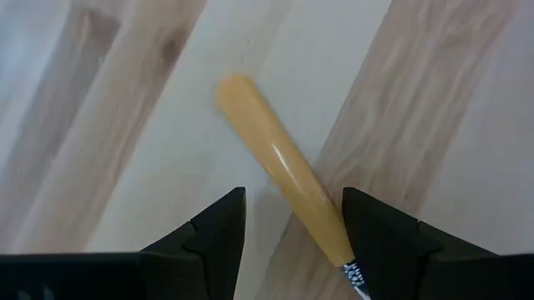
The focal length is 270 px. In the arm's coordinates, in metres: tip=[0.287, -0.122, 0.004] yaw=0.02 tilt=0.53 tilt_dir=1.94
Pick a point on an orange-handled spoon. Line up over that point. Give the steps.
Orange-handled spoon: at (284, 180)
Where the gripper would land: (296, 199)
Gap right in the picture ≈ -0.006 m
Gap up in the picture ≈ 0.008 m
Picture right, in the arm's axes = (cos(yaw), sin(yaw)) = (cos(0.02), sin(0.02)) = (1.000, 0.020)
Picture up, in the arm's axes = (-sin(yaw), cos(yaw)) = (-0.020, 1.000)
Move = gap right · picture right + gap up · picture up = -0.006 · (1.000, 0.020) + 0.008 · (-0.020, 1.000) = (-0.006, 0.008) m
New position = tip + move = (0.287, -0.122) + (-0.006, 0.008) = (0.281, -0.114) m
Distance to move = √((-0.006)² + 0.008²) = 0.010 m
Lined up before moving (within 0.02 m)? 0.010 < 0.02, so yes
